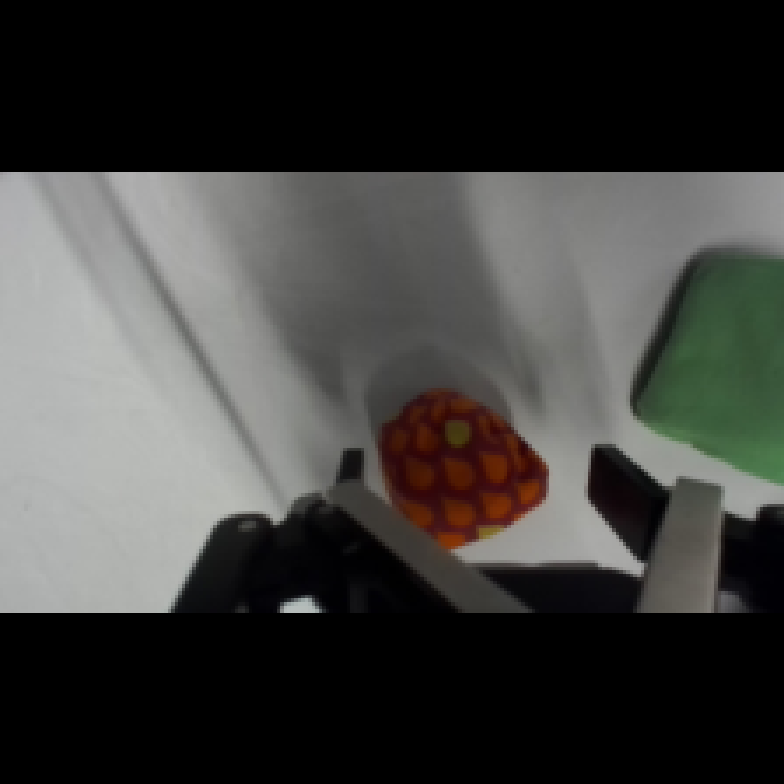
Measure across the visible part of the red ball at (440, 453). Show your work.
Actual size ≈ 6.0 cm
Opposite edges: (400, 412), (511, 524)
Size in pixels = √((511 − 400)² + (524 − 412)²) = 158 px
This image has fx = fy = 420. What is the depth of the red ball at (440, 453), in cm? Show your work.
Distance = focal length × actual size ÷ size in pixels = 420 × 6.0 ÷ 158 = 15.9 cm
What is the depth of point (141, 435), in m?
0.205
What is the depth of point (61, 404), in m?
0.201
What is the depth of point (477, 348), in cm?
19.1
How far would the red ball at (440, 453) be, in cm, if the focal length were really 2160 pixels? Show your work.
Distance = focal length × actual size ÷ size in pixels = 2160 × 6.0 ÷ 158 = 82.0 cm
